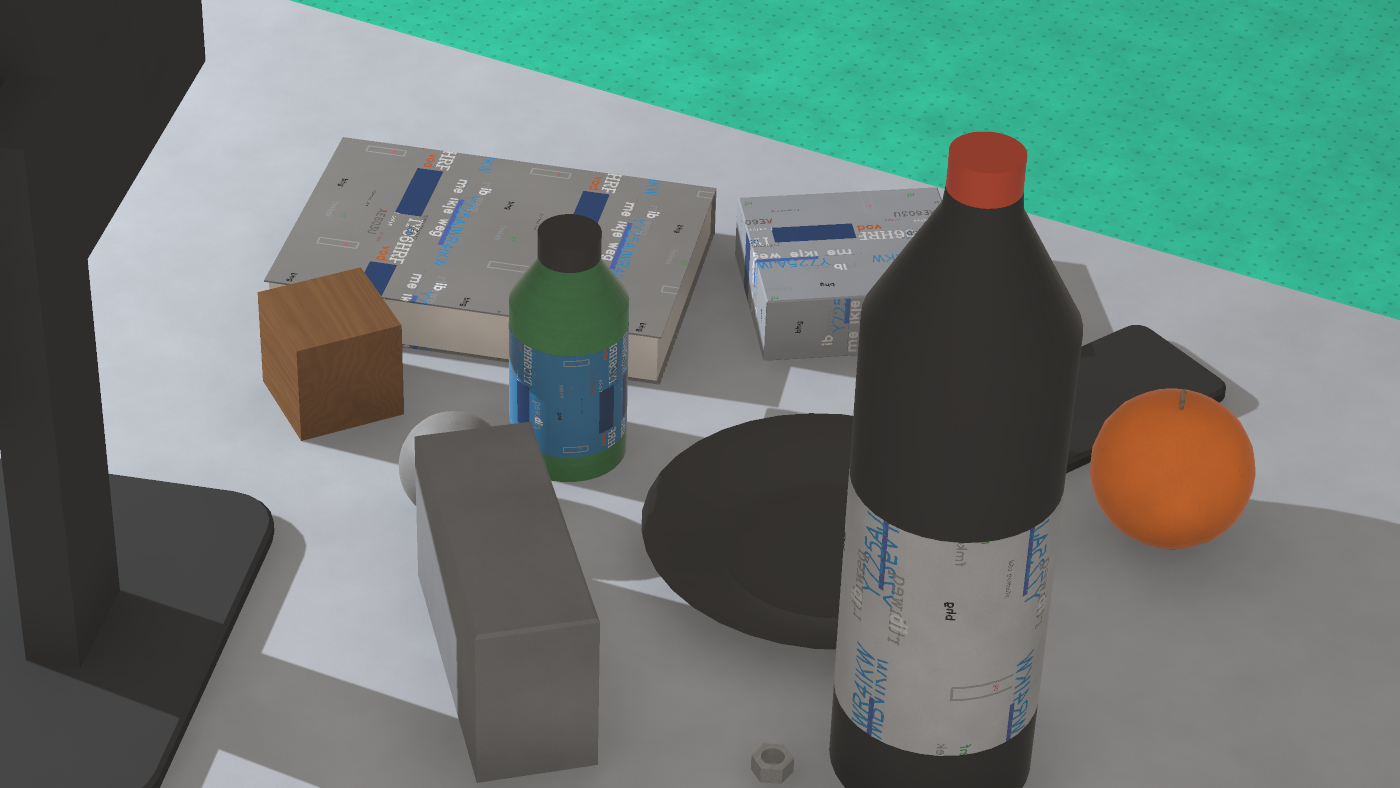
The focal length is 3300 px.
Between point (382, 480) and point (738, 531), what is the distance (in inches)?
6.88

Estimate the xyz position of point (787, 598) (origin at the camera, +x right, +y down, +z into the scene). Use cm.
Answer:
(4.0, 9.4, 151.8)

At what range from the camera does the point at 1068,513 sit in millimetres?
1581

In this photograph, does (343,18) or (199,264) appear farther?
(343,18)

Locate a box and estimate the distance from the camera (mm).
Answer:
[820,263], 1679 mm

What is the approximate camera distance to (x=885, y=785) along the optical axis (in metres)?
1.402

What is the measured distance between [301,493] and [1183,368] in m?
0.447

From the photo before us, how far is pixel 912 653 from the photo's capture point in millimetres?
1353

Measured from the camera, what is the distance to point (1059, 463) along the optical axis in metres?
1.318

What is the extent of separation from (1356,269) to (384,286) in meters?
1.973

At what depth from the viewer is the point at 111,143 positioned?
148.7cm

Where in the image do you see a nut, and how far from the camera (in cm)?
[772, 756], 143.3 cm

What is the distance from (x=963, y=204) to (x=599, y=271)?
32.2cm

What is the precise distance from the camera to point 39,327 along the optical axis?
1.346 meters

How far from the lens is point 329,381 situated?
159.5 cm

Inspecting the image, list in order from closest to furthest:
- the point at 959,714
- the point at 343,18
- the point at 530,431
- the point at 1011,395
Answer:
the point at 1011,395, the point at 959,714, the point at 530,431, the point at 343,18

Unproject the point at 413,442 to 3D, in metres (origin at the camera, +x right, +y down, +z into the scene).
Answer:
(-0.134, 0.023, 1.539)

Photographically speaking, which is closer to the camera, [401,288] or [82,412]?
[82,412]

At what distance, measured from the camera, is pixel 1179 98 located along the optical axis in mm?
3711
